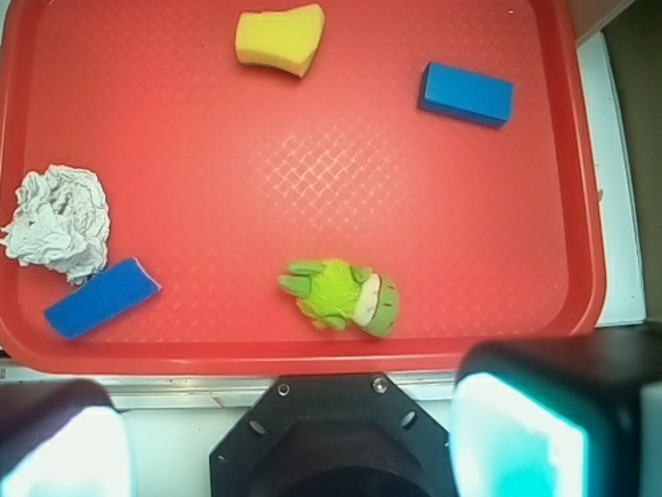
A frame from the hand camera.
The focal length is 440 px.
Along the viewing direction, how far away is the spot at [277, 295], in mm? Maybe 299 millimeters.
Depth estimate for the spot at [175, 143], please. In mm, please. Close to 300 millimeters.
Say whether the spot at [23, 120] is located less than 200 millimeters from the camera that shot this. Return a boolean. False
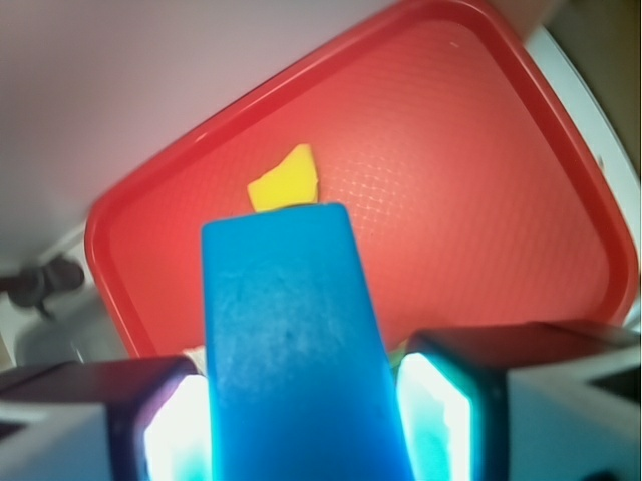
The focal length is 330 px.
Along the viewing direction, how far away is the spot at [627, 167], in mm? Maybe 252 millimeters.
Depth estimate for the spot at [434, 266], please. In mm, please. Close to 273 millimeters.
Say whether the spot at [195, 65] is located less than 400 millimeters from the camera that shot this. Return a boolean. True
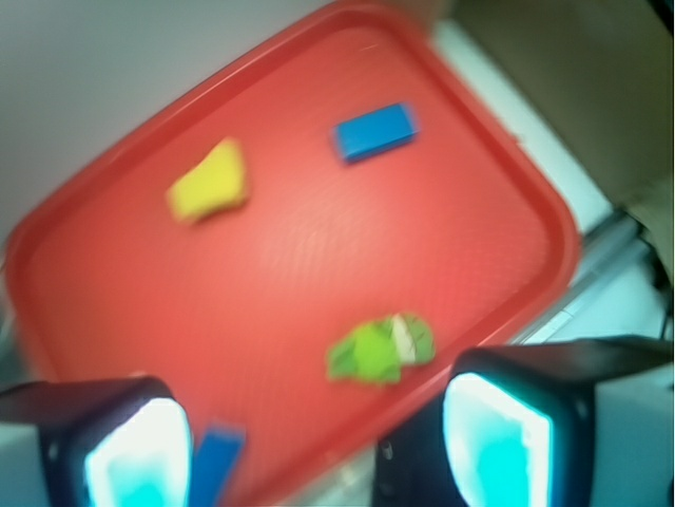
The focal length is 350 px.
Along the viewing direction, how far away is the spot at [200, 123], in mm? Maybe 300 millimeters.
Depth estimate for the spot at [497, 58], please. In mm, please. Close to 293 millimeters.
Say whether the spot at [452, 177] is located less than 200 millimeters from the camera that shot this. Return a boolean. False
